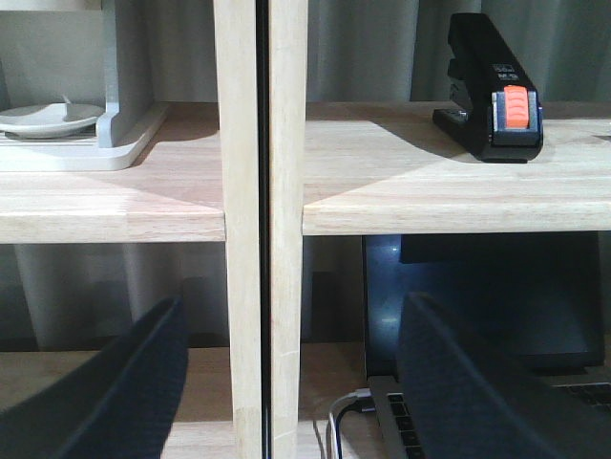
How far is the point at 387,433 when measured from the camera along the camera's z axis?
492 millimetres

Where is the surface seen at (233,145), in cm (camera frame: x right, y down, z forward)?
(-3.1, -3.2, 23.8)

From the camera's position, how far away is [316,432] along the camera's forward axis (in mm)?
504

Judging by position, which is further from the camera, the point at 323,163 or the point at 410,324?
the point at 323,163

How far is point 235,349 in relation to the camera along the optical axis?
28.2 cm

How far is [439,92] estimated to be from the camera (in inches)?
24.53

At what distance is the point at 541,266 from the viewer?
23.14 inches

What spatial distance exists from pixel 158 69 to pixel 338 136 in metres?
0.295

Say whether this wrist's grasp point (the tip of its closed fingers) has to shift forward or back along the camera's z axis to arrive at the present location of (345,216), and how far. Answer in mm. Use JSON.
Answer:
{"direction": "forward", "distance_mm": 144}

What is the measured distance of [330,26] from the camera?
58.0 centimetres

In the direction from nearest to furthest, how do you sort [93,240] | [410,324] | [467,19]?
[410,324]
[93,240]
[467,19]

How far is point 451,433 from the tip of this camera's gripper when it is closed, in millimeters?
50

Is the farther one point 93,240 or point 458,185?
point 458,185

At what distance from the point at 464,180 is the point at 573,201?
6.2cm

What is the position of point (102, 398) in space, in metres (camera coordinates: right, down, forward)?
(-0.031, 0.030, 0.076)

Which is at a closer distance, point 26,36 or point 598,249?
point 26,36

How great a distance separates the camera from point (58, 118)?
42.7 cm

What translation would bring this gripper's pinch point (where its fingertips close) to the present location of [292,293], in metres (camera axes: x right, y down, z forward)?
(-0.002, 0.019, 0.154)

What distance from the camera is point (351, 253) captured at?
0.682 metres

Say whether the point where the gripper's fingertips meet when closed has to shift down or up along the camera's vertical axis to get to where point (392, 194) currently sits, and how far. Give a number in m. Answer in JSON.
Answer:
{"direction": "up", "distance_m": 0.038}

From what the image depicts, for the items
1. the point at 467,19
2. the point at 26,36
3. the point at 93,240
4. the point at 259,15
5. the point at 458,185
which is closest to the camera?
the point at 259,15

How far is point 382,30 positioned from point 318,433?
47.7 cm

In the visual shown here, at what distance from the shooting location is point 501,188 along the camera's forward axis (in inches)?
11.57

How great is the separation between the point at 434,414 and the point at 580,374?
61.2 centimetres

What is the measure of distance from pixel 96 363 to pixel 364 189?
22.1 centimetres

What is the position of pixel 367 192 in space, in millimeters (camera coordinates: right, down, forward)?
(44, -10, 284)

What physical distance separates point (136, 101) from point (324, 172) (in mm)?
201
